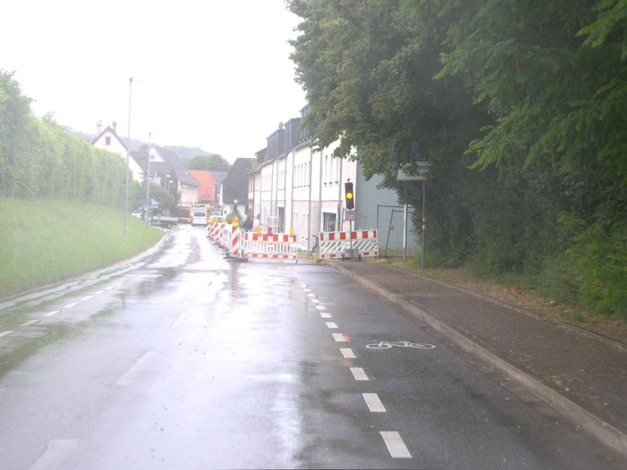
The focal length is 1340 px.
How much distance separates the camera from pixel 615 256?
57.8 ft

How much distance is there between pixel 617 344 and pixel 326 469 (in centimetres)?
765

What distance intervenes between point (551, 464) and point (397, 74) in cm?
1747

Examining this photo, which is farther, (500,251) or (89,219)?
(89,219)

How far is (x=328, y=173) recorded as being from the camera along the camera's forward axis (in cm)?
7062

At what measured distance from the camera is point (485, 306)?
21.6 m

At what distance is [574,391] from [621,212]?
8.62 metres

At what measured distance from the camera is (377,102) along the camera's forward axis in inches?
1137

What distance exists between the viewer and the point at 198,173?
162 feet

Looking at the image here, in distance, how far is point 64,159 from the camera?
191 ft

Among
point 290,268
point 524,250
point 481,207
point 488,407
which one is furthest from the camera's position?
point 290,268

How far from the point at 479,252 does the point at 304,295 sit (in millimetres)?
12922

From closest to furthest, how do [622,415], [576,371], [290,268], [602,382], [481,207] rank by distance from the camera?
[622,415] → [602,382] → [576,371] → [481,207] → [290,268]

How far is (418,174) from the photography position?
36065mm

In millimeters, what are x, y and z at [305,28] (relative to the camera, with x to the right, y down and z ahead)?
(-230, -5997, 39218)

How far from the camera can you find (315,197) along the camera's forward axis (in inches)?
2998

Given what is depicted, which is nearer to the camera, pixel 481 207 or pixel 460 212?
pixel 481 207

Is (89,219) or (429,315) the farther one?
(89,219)

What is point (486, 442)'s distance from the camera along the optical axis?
29.9ft

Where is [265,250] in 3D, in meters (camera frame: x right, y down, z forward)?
(-1.78, 0.59, 49.49)

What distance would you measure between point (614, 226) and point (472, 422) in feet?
35.5

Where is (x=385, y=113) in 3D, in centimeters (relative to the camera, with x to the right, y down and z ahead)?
(147, -246, 2747)

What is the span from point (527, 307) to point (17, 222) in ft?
55.8
